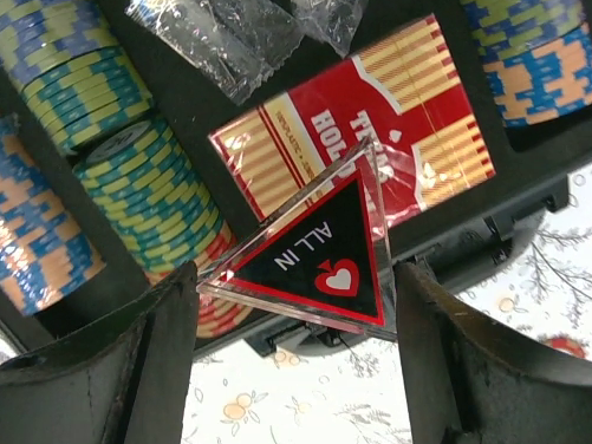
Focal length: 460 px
Kindly provide the distance between pixel [155, 28] and pixel [442, 84]. In cm, please. 10.2 centimetres
Kindly provide the distance between pixel [589, 13] and pixel [351, 215]. In cm, please. 12.5 centimetres
Kindly provide the distance between pixel [190, 422] and pixel [283, 156]. In cm, please. 19.0 centimetres
camera to pixel [155, 28] distance pls
In cm, please. 15.4 centimetres
Has pixel [116, 411] got more than 20 centimetres of space between it and the camera? (yes/no) No
Which one is more in the foreground, pixel [589, 13] or pixel [190, 422]? Pixel [589, 13]
is pixel [283, 156] closer than 13 centimetres to the camera
(yes/no) No
